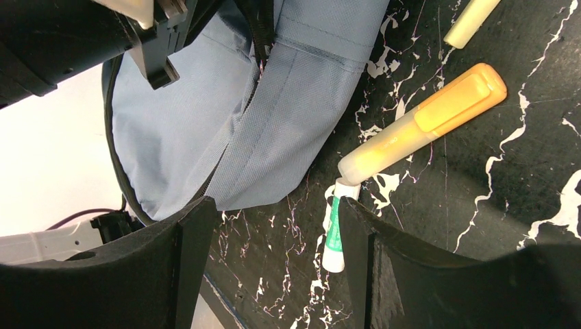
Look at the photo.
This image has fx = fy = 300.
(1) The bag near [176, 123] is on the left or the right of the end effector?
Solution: left
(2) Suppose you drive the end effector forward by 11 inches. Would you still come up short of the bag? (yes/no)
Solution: No.
